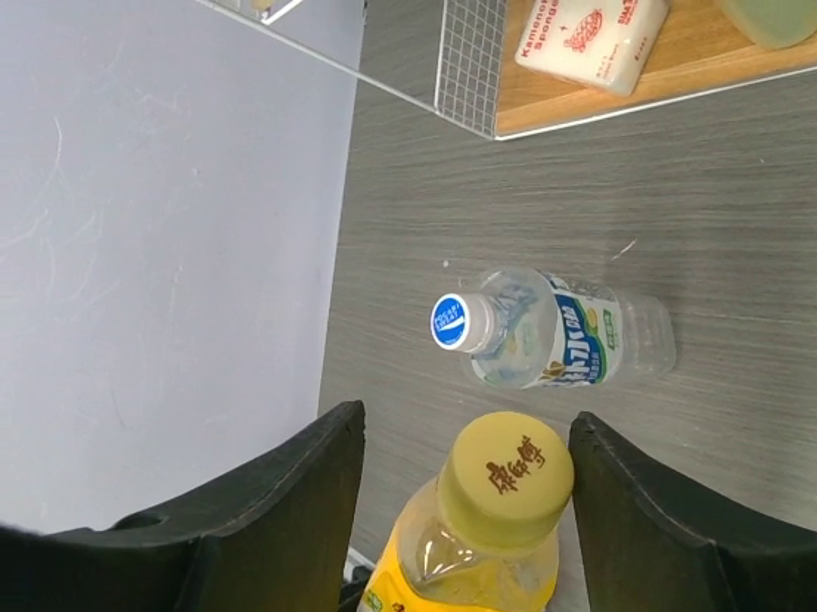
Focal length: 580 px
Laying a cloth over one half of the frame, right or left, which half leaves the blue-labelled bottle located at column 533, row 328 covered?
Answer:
right
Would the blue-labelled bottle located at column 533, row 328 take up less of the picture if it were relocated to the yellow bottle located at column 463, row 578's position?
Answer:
no
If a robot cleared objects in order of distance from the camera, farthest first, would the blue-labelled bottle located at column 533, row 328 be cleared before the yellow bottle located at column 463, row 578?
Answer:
yes
